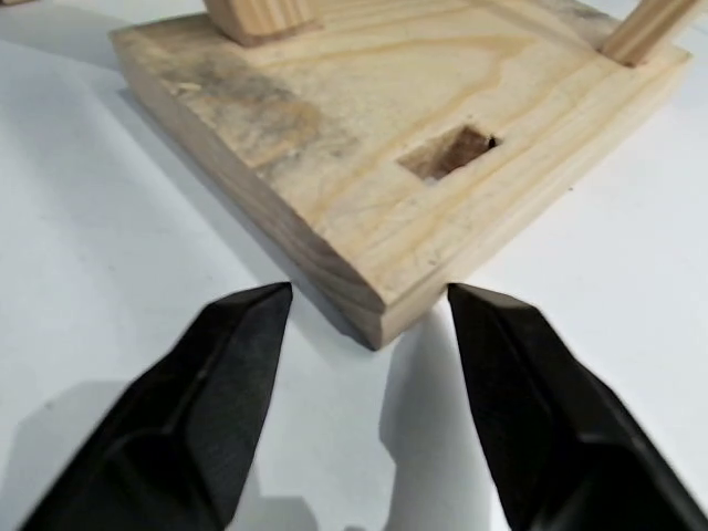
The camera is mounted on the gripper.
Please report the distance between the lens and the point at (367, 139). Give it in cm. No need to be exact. 11
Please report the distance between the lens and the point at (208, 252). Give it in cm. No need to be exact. 12
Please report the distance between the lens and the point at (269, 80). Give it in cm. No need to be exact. 13
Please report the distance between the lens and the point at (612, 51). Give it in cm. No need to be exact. 16
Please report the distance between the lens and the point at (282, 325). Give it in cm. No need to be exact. 9
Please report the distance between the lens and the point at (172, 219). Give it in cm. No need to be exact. 12
